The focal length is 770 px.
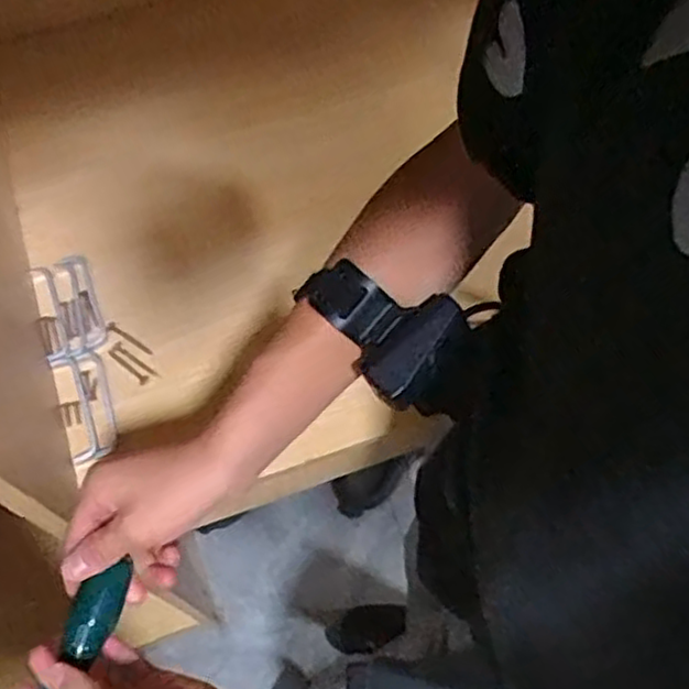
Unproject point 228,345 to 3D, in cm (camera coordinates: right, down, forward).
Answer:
(-10.4, 0.1, 68.7)

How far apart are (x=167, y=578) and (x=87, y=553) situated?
0.050 metres

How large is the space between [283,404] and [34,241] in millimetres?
388

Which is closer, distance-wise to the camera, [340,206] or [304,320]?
[304,320]

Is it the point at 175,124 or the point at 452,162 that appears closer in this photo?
the point at 452,162

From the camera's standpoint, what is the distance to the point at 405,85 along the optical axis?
796 millimetres

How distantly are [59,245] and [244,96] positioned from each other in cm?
24.9

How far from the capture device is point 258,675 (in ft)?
3.919

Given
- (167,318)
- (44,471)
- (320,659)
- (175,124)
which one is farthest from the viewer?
(320,659)

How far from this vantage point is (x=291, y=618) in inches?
48.67

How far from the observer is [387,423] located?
2.108 ft

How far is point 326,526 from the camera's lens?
130.1 centimetres

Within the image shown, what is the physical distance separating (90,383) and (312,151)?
31.7 centimetres

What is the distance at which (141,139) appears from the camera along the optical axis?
0.776 m

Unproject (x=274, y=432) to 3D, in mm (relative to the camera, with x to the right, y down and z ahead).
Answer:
(-42, 53, 461)

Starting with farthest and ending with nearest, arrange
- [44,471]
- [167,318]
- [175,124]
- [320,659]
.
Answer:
[320,659] → [175,124] → [167,318] → [44,471]

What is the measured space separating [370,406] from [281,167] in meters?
0.281

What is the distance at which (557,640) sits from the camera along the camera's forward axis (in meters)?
0.350

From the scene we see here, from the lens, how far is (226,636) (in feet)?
4.038

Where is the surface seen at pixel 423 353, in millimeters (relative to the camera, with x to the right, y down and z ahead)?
(45, 5, 440)

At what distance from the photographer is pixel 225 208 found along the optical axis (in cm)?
74.9

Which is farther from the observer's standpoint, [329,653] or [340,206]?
[329,653]

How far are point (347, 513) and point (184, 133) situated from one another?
2.460ft
